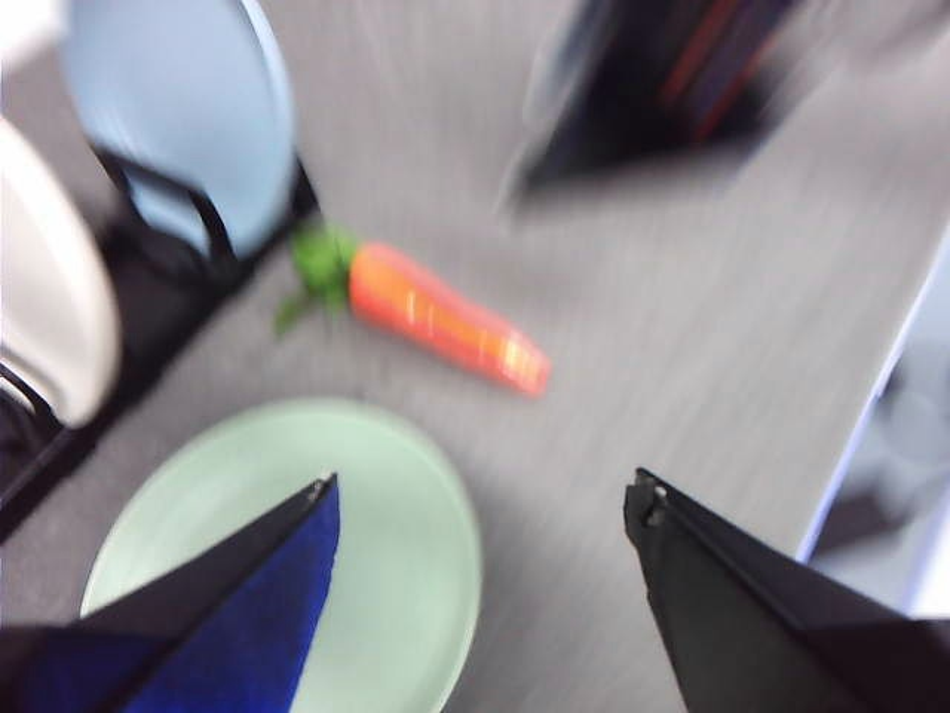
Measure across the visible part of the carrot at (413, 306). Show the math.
Actual size: about 14.8 cm
Edge pixels: (301, 278), (520, 333)
Size in the image = sqrt((520 - 301)^2 + (333 - 278)^2) = 226 px
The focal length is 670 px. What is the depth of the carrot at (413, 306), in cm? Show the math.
Distance = focal length * actual size / size in the image = 670 * 14.8 / 226 = 43.9 cm
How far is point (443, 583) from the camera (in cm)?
34.6
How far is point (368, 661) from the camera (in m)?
0.335
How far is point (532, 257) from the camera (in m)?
0.470
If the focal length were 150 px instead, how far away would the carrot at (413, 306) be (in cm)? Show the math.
Distance = focal length * actual size / size in the image = 150 * 14.8 / 226 = 9.8 cm
